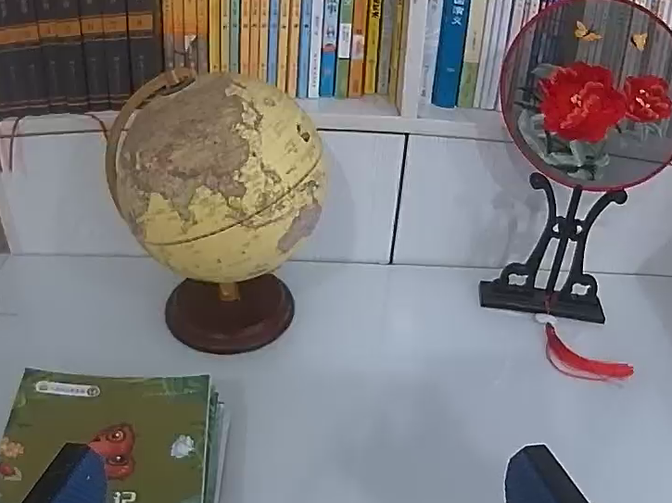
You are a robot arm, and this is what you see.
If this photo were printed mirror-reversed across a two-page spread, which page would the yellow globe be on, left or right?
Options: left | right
right
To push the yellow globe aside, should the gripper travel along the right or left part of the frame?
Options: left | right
left
